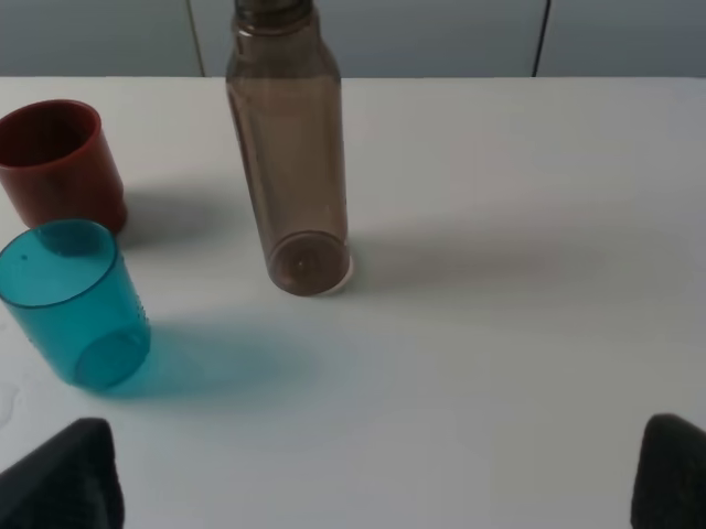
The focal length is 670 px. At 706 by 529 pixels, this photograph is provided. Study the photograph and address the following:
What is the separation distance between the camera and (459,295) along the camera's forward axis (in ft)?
1.36

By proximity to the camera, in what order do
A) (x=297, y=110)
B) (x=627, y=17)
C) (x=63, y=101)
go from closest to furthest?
(x=297, y=110), (x=63, y=101), (x=627, y=17)

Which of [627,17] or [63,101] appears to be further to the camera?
[627,17]

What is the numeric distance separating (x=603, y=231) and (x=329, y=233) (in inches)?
7.70

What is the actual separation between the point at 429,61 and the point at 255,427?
1.489 ft

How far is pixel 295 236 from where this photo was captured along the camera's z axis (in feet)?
1.22

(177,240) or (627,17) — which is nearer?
(177,240)

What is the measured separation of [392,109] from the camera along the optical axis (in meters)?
0.55

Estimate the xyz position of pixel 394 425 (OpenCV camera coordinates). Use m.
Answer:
(0.020, 0.084, 0.352)

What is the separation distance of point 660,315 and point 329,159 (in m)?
0.22

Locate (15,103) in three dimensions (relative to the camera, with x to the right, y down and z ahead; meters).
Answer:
(-0.284, -0.137, 0.569)

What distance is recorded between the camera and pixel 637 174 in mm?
493

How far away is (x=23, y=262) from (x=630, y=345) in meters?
0.33

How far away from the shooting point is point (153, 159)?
0.51 m

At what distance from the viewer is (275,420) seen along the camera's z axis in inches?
14.00

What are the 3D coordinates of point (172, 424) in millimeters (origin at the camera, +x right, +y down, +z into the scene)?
(-96, 84, 355)

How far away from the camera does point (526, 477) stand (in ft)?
1.09

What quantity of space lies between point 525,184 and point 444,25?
241 mm

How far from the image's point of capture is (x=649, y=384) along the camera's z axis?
369 millimetres

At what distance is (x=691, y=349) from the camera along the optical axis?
38.5 cm

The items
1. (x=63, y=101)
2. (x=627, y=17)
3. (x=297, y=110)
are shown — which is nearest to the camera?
(x=297, y=110)

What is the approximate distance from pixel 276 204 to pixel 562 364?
0.596ft
